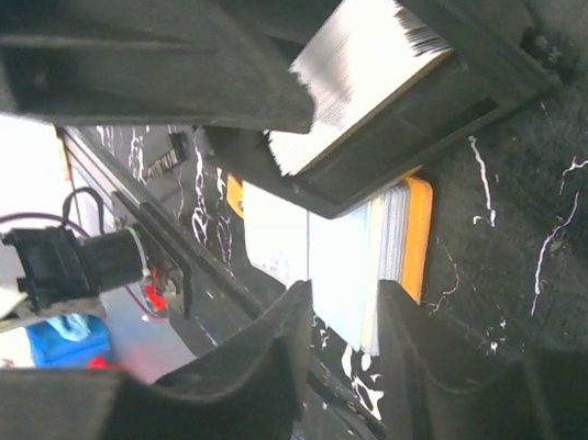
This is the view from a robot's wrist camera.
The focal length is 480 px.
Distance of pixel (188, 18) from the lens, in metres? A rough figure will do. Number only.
0.12
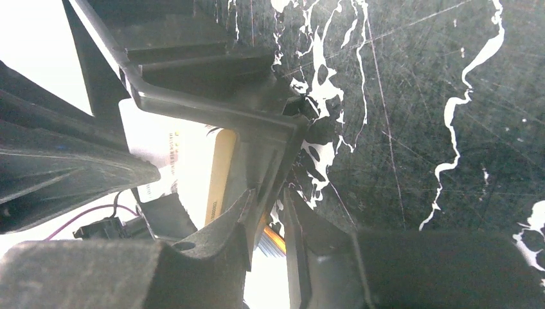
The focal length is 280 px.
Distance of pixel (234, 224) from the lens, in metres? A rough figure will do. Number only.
0.09
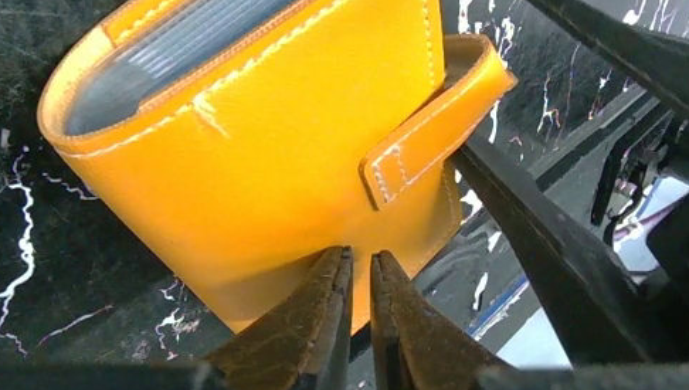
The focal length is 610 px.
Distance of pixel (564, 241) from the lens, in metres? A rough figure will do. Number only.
0.14
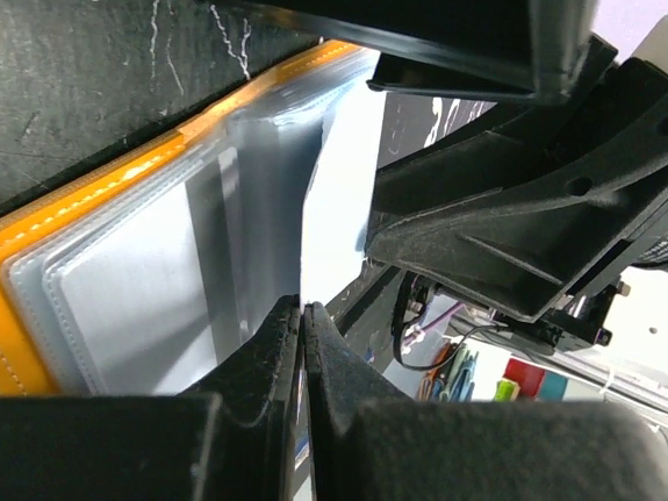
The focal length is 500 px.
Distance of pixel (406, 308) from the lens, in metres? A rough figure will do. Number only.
0.43
